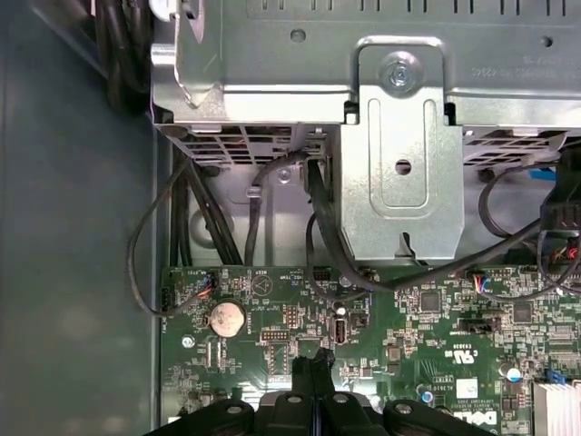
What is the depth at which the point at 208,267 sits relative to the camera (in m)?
0.217

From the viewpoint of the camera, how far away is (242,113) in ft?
0.465

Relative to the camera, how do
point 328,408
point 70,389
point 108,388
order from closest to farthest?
point 328,408, point 70,389, point 108,388

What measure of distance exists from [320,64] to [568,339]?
226 mm

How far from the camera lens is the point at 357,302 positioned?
21.9 centimetres

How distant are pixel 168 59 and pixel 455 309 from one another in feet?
0.677

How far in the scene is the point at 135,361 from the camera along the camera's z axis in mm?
183

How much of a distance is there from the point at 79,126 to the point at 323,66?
97 mm

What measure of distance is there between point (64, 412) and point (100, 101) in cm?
12.0

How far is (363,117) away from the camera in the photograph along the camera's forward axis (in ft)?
0.461

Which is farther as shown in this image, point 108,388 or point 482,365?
point 482,365

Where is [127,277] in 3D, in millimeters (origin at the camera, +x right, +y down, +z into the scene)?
(-79, 26, 174)

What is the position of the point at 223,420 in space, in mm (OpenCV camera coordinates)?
(-17, 52, 95)

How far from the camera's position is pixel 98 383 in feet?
0.476

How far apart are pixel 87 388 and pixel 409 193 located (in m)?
0.145

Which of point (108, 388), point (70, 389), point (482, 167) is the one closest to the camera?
point (70, 389)

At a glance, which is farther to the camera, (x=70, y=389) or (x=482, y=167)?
(x=482, y=167)

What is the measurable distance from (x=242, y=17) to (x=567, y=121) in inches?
5.42

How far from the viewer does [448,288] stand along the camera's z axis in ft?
0.725

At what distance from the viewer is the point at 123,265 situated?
6.68 inches

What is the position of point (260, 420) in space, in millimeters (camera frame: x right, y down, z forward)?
(-8, 55, 99)

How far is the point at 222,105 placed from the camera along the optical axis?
0.141 meters

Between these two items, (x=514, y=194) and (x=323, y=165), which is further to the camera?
(x=514, y=194)
